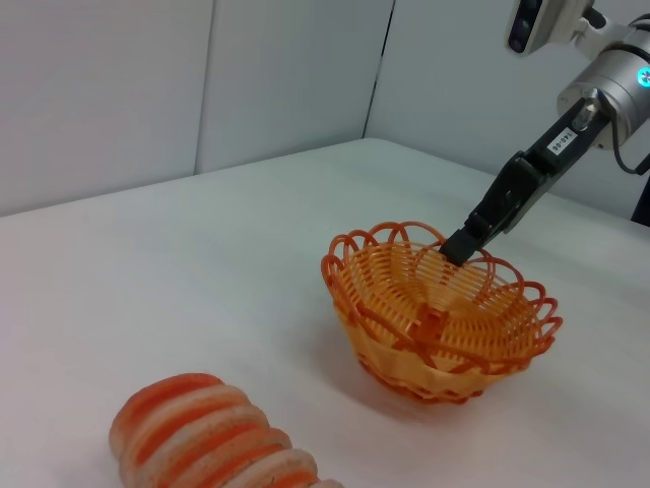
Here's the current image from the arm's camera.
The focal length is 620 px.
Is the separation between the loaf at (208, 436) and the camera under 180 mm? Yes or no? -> no
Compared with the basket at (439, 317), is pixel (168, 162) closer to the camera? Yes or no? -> no
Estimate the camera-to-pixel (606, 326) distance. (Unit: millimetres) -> 489 mm
